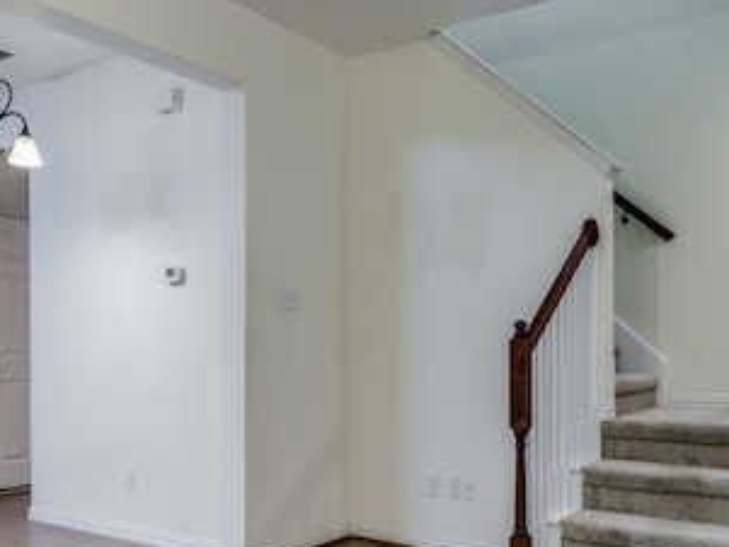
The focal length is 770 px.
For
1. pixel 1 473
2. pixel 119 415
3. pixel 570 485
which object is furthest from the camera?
pixel 1 473

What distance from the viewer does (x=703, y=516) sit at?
9.70 feet

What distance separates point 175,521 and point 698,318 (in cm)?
310

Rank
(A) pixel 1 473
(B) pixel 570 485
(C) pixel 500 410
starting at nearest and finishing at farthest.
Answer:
1. (B) pixel 570 485
2. (C) pixel 500 410
3. (A) pixel 1 473

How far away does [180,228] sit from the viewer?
4.51m

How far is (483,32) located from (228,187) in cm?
197

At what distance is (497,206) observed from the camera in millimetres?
4131

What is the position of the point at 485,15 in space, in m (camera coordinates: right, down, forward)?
(0.64, -1.30, 4.02)

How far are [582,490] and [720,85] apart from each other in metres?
2.31

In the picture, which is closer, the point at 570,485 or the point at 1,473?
the point at 570,485

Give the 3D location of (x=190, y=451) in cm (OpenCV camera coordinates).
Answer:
(-93, 99, 433)

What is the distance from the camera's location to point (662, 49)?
4.26 meters

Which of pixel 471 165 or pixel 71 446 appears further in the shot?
pixel 71 446

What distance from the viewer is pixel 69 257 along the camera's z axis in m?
5.13

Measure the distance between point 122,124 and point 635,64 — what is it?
301cm

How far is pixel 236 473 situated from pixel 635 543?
2.01 meters

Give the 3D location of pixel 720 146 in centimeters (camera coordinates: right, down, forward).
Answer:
(192, -68, 400)

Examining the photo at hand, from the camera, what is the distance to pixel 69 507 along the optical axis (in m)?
4.97

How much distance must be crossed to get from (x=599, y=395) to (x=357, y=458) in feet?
5.30

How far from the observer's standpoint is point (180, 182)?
4.56 metres

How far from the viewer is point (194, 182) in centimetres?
448

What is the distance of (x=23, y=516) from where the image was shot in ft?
17.4

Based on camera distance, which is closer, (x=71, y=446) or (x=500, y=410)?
(x=500, y=410)
